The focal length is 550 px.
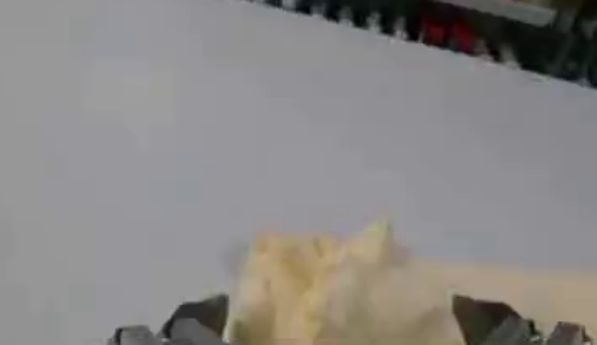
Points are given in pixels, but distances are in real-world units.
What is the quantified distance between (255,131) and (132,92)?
0.095 meters

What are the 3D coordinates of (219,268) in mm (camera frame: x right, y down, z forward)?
(-38, 47, 269)

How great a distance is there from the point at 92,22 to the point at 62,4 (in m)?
0.051

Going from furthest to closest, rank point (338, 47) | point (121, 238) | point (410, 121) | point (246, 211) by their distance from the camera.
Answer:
1. point (338, 47)
2. point (410, 121)
3. point (246, 211)
4. point (121, 238)

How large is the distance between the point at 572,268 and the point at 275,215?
181 millimetres

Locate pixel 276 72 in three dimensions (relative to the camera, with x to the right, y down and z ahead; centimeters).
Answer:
(-1.9, -8.7, 48.3)

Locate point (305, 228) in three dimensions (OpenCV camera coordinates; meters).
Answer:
(0.004, 0.031, 0.308)

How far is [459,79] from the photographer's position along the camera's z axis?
55.9 centimetres

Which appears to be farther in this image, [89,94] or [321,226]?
[89,94]

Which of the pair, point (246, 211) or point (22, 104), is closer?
point (246, 211)

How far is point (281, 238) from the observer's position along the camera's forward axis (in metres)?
0.284

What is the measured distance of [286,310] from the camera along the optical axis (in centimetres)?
24.7

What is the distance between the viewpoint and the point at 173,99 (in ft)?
1.339

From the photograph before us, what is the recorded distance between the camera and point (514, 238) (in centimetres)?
34.0

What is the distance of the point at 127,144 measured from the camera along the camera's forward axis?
34.5 centimetres

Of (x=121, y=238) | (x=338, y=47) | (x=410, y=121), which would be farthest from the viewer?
(x=338, y=47)

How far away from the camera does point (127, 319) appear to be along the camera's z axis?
0.234m

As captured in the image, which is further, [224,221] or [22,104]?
[22,104]

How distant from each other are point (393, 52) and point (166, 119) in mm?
298

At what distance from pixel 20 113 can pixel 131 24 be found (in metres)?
0.193

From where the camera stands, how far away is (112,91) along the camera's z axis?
399 millimetres

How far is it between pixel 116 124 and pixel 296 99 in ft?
0.486

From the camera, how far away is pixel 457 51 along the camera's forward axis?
1.380m
